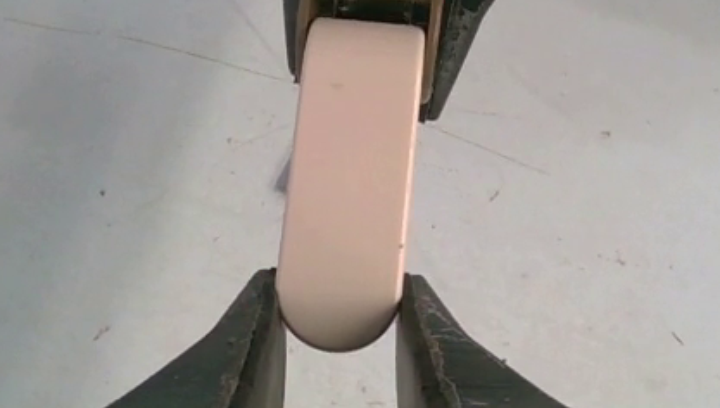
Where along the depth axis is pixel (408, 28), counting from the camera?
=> 0.138 m
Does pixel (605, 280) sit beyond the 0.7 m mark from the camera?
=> No
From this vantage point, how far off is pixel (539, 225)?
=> 0.313 m
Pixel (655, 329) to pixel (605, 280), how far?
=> 0.028 m
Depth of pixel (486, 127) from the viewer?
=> 0.324 m
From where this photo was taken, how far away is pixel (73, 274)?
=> 0.272 m
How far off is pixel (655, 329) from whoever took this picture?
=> 0.307 m
